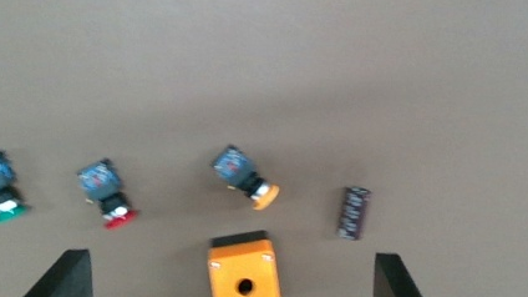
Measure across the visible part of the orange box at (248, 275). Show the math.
Real size ~ 7.6 cm
Edges: (211, 281), (276, 271)
Size in the image = sqrt((276 - 211)**2 + (281 - 271)**2) = 66 px
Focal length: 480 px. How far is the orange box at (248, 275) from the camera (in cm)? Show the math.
Depth = focal length * real size / size in the image = 480 * 7.6 / 66 = 55.3 cm
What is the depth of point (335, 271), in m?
0.630
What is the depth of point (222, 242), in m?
0.602
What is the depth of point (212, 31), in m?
0.580
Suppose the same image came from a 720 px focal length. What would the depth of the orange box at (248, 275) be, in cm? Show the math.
Depth = focal length * real size / size in the image = 720 * 7.6 / 66 = 82.9 cm
